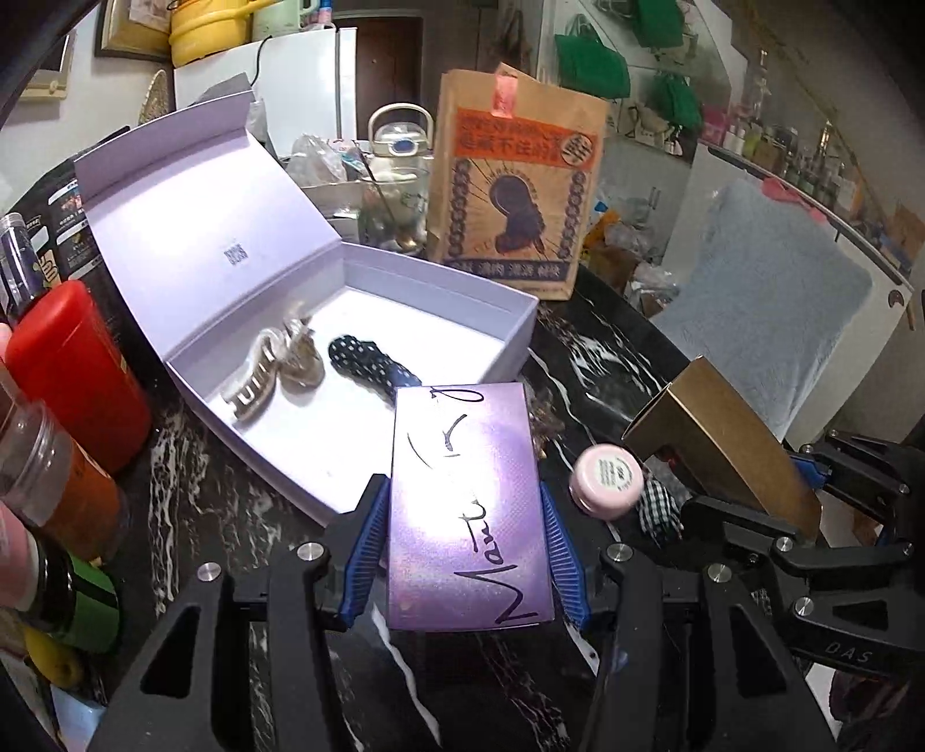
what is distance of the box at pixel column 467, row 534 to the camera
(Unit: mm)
103 mm
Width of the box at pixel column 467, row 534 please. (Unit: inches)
1.9 in
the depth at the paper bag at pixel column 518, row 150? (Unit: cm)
26.0 cm
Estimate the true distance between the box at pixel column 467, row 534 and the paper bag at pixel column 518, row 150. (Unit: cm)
30.6 cm
